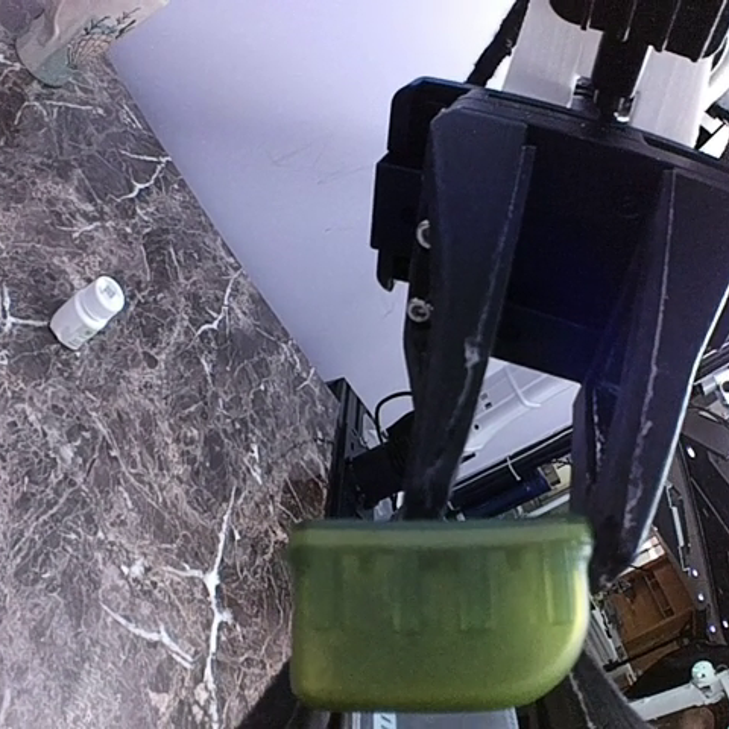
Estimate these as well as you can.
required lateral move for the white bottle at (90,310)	Left
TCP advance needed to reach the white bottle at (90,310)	0.203 meters
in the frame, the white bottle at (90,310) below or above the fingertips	Above
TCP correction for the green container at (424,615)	Left: 0.002 meters / up: 0.036 meters
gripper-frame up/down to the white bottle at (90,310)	Up: 0.006 meters
